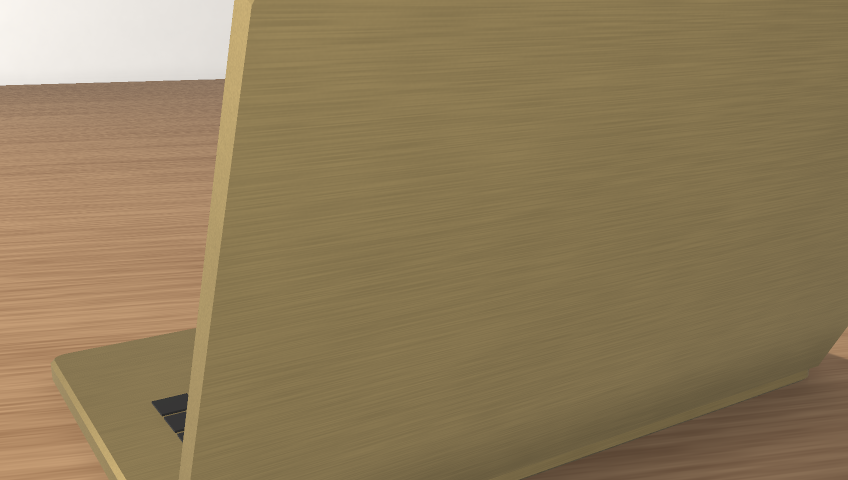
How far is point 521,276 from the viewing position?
257 mm

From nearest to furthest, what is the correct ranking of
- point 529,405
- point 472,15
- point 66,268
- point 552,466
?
point 472,15 < point 529,405 < point 552,466 < point 66,268

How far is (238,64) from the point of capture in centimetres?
16.7

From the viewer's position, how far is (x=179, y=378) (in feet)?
1.394

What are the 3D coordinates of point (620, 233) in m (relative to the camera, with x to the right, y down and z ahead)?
(0.059, -0.002, 0.268)

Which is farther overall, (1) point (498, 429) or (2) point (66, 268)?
(2) point (66, 268)

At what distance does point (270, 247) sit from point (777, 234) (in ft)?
0.665

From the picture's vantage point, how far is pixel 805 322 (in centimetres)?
39.3

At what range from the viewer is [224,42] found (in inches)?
104.23

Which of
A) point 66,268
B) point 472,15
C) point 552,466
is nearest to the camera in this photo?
point 472,15

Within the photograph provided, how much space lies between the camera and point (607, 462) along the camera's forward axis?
14.32 inches

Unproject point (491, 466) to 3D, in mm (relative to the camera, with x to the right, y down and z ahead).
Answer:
(25, 84, 331)

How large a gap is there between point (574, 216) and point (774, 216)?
0.329 ft

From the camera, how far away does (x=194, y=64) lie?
264.6cm

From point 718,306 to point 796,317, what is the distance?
2.68 inches

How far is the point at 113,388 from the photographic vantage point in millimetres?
415

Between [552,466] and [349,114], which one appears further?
[552,466]

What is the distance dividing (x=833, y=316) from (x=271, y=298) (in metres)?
0.296

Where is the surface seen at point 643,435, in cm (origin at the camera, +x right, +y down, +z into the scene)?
(9.4, 8.4, 38.2)

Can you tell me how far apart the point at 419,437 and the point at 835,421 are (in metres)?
0.214

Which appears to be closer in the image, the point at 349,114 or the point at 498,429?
the point at 349,114

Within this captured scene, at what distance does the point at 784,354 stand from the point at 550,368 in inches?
6.28

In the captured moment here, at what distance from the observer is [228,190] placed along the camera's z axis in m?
0.183
